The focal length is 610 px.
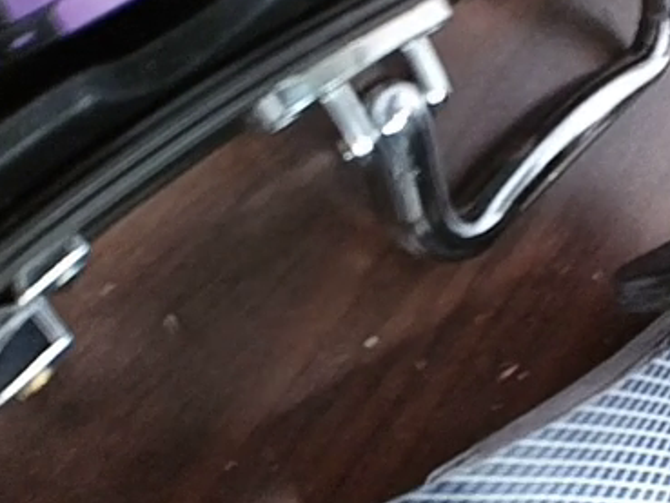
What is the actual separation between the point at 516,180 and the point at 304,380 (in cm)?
5.2

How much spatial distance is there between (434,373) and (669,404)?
1.89 inches

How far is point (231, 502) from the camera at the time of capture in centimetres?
9.1

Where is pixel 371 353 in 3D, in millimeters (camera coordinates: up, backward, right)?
(-17, -103, 6)

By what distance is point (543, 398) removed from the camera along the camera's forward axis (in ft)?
0.38

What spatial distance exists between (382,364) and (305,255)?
0.075ft

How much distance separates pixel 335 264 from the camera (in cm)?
10.3

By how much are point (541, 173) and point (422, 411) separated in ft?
0.16

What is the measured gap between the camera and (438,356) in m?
0.11

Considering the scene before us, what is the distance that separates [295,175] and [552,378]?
6.6 cm

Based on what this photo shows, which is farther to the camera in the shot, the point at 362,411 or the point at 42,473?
the point at 362,411

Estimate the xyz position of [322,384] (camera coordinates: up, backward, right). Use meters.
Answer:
(-0.022, -0.099, -0.002)

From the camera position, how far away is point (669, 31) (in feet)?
0.42

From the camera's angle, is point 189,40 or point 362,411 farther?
point 362,411

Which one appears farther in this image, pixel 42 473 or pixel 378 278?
pixel 378 278

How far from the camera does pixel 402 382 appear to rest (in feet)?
0.34

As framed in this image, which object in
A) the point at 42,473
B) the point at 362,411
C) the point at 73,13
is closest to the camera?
the point at 73,13

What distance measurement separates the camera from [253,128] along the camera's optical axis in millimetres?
75

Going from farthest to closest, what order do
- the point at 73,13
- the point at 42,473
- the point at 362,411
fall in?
the point at 362,411 > the point at 42,473 > the point at 73,13

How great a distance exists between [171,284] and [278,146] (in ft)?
0.10

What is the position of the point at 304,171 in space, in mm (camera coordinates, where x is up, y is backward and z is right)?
(13, -103, -5)

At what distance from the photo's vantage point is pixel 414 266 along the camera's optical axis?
0.11 meters

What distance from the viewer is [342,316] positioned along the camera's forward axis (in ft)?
0.34
